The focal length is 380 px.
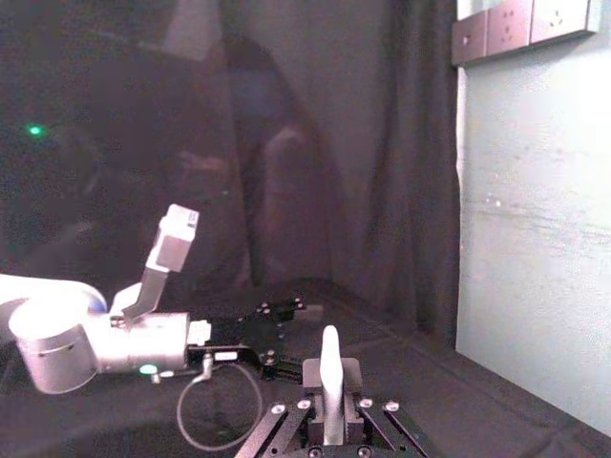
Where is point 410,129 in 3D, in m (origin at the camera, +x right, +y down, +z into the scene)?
(0.241, -0.228, 0.853)

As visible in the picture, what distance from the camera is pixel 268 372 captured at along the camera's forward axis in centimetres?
37.7

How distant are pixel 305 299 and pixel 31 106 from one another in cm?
62.9

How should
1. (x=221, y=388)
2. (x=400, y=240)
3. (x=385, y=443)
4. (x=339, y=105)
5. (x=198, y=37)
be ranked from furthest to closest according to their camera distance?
(x=400, y=240)
(x=339, y=105)
(x=198, y=37)
(x=221, y=388)
(x=385, y=443)

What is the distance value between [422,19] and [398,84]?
141 mm

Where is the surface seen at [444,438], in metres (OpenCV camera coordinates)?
(0.151, 0.228, 0.405)

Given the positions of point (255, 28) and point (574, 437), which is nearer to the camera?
point (574, 437)

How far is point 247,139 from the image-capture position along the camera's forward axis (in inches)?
31.48

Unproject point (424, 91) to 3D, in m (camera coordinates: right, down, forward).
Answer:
(0.266, -0.309, 0.834)

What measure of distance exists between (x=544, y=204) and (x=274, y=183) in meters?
0.547

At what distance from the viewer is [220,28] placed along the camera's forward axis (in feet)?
2.380

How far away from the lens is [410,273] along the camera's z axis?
927mm

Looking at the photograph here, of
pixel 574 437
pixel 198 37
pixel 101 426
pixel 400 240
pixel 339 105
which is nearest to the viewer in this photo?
pixel 574 437

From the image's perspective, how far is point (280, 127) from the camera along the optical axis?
81.3 centimetres

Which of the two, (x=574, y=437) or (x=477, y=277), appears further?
(x=477, y=277)

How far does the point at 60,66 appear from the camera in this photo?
0.667 m

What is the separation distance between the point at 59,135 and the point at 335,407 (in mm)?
760

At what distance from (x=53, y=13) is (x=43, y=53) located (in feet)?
0.232

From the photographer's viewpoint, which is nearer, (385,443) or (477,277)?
(385,443)

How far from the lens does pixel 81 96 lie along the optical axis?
68.7 cm

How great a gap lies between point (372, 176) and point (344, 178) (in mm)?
68

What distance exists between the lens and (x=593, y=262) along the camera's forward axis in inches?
25.85

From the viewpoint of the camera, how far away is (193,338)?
1.258ft
